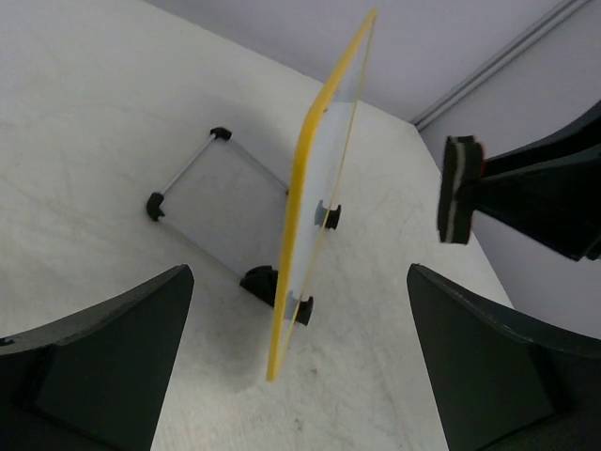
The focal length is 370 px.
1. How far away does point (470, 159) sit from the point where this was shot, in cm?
About 22.5cm from the camera.
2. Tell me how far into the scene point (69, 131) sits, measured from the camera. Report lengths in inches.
Its depth is about 11.6in.
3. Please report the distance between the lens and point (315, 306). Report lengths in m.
Point (315, 306) sits about 0.379m away.
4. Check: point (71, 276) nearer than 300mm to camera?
Yep.
